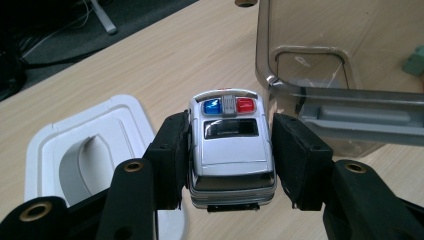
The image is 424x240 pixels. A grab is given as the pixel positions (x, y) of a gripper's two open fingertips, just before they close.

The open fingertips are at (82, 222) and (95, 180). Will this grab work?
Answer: No

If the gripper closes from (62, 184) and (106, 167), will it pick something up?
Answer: Yes

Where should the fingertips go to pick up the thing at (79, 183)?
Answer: [[61, 201], [112, 177]]

